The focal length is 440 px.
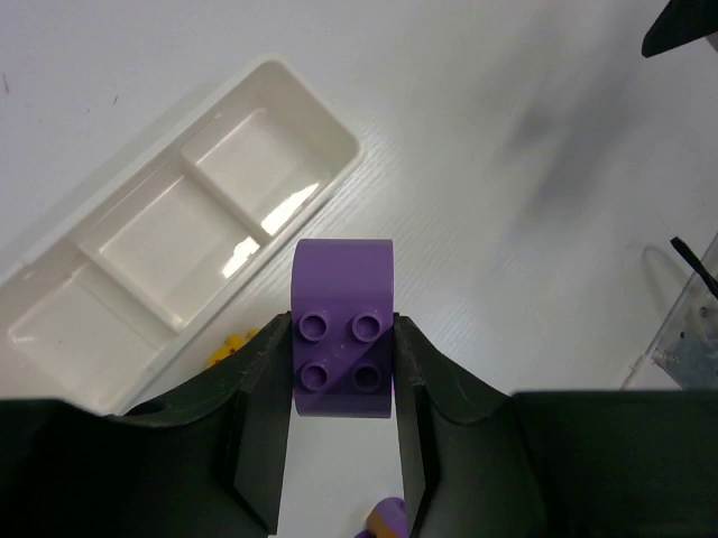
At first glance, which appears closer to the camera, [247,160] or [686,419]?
[686,419]

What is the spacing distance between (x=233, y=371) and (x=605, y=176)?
0.447m

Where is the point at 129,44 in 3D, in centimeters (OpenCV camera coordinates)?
(-17.7, -17.1, 33.0)

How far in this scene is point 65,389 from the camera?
0.971 feet

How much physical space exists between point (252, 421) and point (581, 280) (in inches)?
15.71

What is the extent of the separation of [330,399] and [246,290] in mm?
212

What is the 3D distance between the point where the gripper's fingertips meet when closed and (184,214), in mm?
225

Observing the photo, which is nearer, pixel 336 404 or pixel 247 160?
pixel 336 404

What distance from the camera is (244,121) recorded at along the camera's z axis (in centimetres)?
34.4

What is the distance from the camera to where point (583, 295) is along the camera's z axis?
0.413m

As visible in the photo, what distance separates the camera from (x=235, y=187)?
33.7 cm

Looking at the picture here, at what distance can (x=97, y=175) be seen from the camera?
316 mm

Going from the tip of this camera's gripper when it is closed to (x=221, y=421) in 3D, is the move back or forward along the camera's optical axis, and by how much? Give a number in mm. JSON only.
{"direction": "back", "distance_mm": 80}

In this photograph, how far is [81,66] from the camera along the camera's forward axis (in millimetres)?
320

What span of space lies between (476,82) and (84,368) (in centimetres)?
39.6

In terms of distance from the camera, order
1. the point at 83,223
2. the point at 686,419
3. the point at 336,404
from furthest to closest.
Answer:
the point at 83,223
the point at 336,404
the point at 686,419

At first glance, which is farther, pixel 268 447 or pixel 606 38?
pixel 606 38

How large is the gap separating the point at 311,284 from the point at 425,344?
4.3 centimetres

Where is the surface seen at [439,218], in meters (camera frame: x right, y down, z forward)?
(0.066, -0.045, 0.382)

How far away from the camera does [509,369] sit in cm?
38.6

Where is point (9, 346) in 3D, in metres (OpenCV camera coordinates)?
(-0.237, 0.052, 0.291)

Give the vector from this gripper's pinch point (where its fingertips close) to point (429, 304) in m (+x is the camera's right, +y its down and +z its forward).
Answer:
(0.062, 0.011, 0.223)

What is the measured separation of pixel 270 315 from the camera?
0.338 metres

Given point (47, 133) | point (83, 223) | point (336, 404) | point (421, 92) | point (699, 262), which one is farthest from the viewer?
point (699, 262)

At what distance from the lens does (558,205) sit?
41.5 centimetres

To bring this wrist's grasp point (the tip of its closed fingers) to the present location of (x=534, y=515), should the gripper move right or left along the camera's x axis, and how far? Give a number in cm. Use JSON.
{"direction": "right", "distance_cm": 2.1}

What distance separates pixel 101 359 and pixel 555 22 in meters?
0.503
